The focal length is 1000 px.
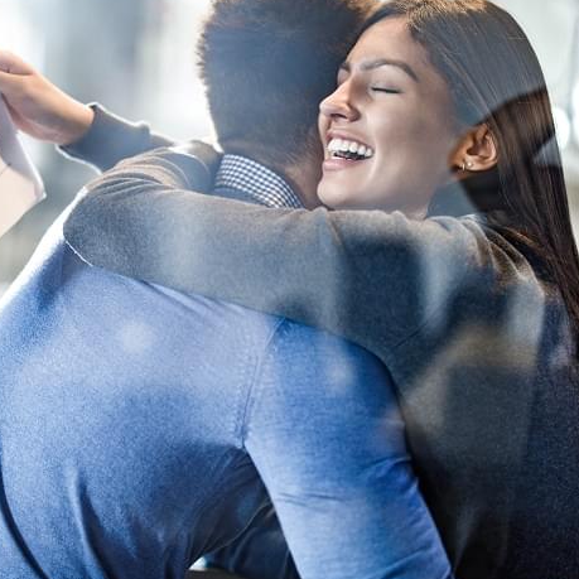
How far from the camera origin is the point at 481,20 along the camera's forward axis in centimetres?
86

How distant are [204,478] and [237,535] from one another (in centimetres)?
16

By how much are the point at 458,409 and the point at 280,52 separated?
37cm

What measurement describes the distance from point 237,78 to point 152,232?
222mm

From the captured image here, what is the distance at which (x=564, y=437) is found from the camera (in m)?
0.90

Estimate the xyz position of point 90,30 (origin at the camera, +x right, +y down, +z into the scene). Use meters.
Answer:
(-0.47, -0.61, 2.35)

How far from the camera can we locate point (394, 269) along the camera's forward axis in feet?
2.61

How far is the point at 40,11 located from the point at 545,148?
1.46 m

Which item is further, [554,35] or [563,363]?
[554,35]

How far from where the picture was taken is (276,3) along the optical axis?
95 cm

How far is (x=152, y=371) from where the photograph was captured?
2.85ft

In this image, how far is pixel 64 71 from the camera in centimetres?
128

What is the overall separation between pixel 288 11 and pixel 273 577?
1.87 ft

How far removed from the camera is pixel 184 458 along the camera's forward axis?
0.86 m

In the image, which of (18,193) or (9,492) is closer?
(9,492)

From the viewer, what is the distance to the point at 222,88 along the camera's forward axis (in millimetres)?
1001

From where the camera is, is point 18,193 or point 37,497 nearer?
point 37,497

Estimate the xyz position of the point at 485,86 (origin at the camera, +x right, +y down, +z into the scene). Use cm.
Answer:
(17, -17, 85)

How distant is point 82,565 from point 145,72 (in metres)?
0.71

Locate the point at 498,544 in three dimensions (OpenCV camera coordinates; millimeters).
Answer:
(184, 224, 888)

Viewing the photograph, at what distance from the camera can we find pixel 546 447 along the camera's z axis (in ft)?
2.93
